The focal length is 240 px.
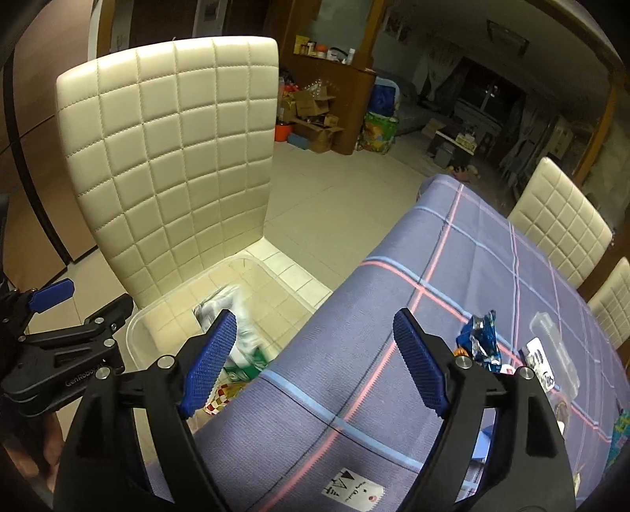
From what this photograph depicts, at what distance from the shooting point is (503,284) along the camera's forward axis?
0.924 ft

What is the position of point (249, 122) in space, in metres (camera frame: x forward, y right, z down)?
(0.386, -0.118, -0.236)

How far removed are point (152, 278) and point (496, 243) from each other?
0.667 m

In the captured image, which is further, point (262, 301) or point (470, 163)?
point (470, 163)

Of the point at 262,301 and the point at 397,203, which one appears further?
the point at 397,203

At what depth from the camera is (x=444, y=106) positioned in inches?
170.22

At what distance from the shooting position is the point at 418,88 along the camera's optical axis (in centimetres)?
438.1

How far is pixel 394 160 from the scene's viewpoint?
8.045 ft

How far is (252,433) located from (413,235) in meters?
0.287

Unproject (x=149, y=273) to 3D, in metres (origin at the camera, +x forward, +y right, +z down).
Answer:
(0.400, -0.327, 0.041)

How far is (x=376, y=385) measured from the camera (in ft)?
0.544

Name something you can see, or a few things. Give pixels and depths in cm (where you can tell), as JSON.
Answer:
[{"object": "blue foil wrapper", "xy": [480, 342], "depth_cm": 18.6}, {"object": "bin", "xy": [157, 311], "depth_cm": 31.3}, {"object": "clear plastic container", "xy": [554, 346]}, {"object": "table", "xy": [432, 295], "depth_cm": 24.0}, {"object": "white card", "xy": [352, 492]}]

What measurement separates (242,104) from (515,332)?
21.53 inches

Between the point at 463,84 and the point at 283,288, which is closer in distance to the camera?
the point at 283,288

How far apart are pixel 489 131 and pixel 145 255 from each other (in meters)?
6.468

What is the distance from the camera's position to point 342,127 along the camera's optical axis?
2032 mm

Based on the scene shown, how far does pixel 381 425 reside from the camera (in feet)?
0.470

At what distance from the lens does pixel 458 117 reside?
4.374 meters
